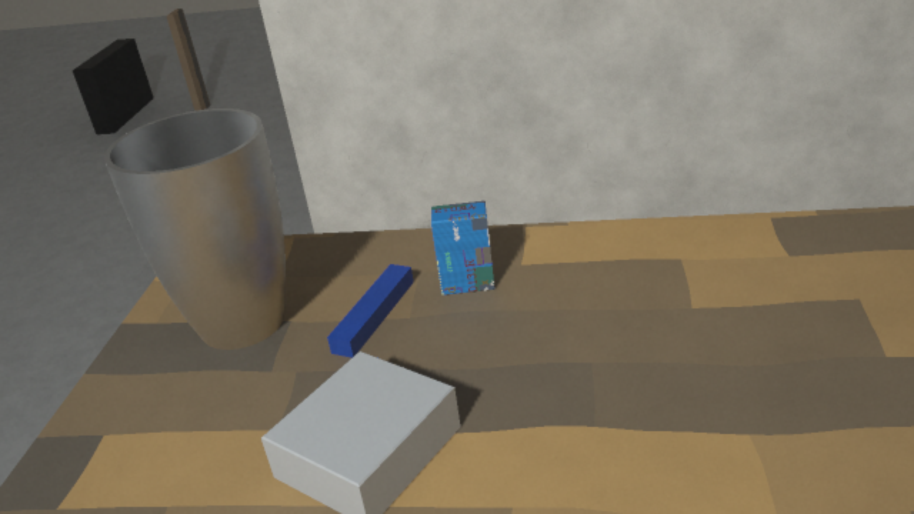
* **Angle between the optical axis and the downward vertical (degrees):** 58°
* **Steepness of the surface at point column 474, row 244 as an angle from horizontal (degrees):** 90°
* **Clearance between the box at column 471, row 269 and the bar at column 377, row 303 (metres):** 0.018 metres
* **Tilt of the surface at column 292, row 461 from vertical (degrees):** 1°
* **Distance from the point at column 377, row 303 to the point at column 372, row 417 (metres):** 0.116 metres
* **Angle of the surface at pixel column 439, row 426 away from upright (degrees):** 0°
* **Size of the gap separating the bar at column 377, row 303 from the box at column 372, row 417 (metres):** 0.031 metres
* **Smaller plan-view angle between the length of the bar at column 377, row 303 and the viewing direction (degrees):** 28°
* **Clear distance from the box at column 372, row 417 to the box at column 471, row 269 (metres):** 0.091 metres
